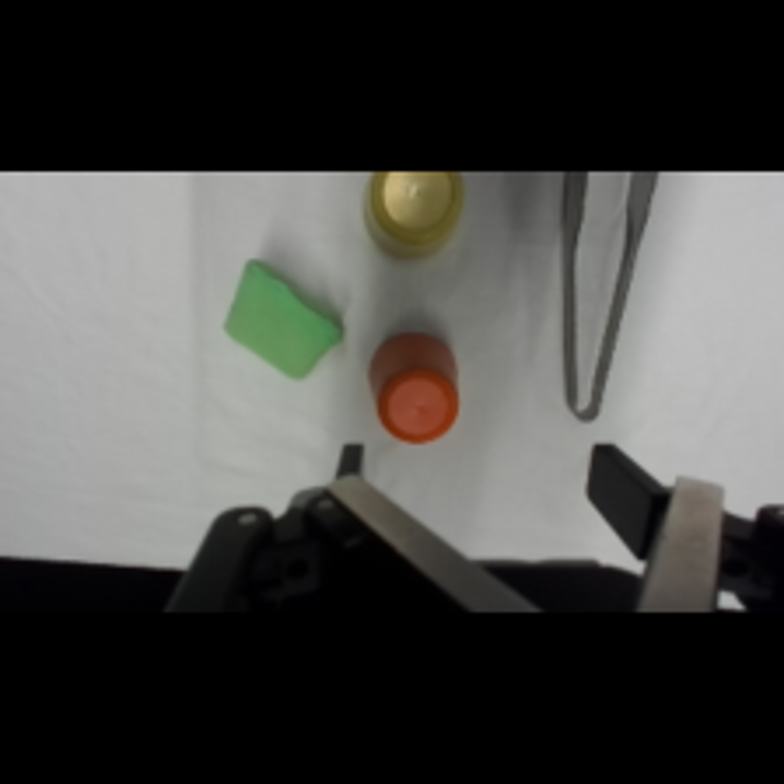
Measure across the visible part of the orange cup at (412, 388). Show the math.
Actual span: about 6.2 cm
Opposite edges: (372, 388), (456, 388)
Apparent span = 456 - 372 = 84 px
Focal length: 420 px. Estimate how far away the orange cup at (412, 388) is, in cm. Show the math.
Depth = focal length * actual span / apparent span = 420 * 6.2 / 84 = 31.0 cm
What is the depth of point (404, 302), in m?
0.363
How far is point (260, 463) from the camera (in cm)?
40.7
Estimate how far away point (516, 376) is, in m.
0.383
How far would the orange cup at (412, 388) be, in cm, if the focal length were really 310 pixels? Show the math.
Depth = focal length * actual span / apparent span = 310 * 6.2 / 84 = 22.9 cm
